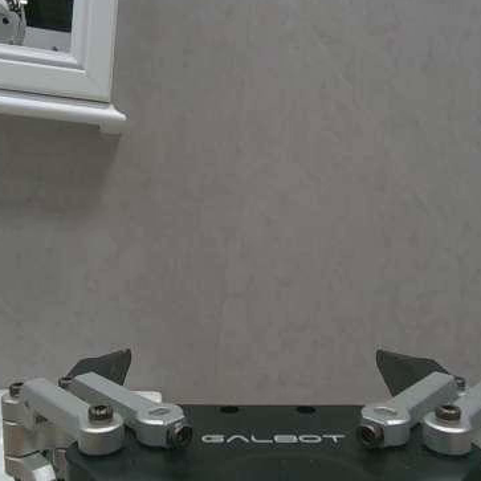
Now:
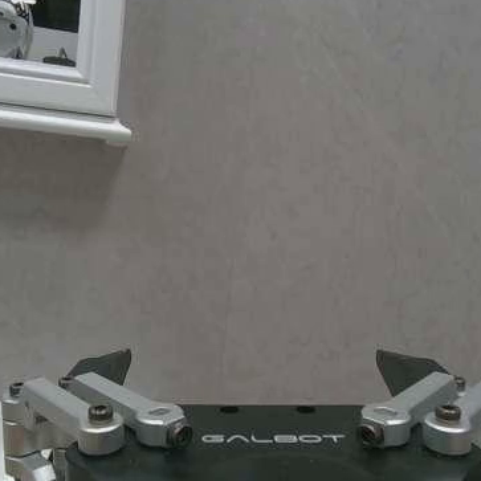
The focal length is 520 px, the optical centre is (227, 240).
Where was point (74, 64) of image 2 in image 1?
[68, 51]
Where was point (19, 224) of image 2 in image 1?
[14, 212]
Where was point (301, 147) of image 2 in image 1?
[294, 135]
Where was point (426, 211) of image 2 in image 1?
[418, 199]
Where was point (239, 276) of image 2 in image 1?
[233, 264]
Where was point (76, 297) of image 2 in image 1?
[71, 285]
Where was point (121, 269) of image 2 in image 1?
[116, 257]
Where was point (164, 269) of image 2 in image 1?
[159, 257]
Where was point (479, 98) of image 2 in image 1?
[469, 87]
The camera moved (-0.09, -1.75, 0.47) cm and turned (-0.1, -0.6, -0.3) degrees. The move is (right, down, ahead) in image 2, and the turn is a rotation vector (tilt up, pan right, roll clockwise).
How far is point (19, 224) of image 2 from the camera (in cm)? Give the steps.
In image 1: (14, 212)
Lens distortion: small
With the camera's turn undone = (14, 212) rotated by (0.1, 0.6, 0.3) degrees = (20, 210)
Parallax in y = 210 − 224 = -14 px
Pixels from centre = 210 − 240 = -30 px
Depth = (focal length × move down − pixels from centre × move ahead) / parallax = (520 × (-1.75) − (-30) × 0.47) / (-14) = (-910 − (-14.1)) / (-14) = -895.9 / (-14) = 64.0 cm
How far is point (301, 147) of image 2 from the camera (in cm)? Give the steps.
In image 1: (294, 135)
Lens distortion: small
With the camera's turn undone = (294, 135) rotated by (0.1, 0.6, 0.3) degrees = (300, 134)
Parallax in y = 134 − 147 = -13 px
Pixels from centre = 134 − 240 = -106 px
Depth = (focal length × move down − pixels from centre × move ahead) / parallax = (520 × (-1.75) − (-106) × 0.47) / (-13) = (-910 − (-49.82)) / (-13) = -860.18 / (-13) = 66.2 cm
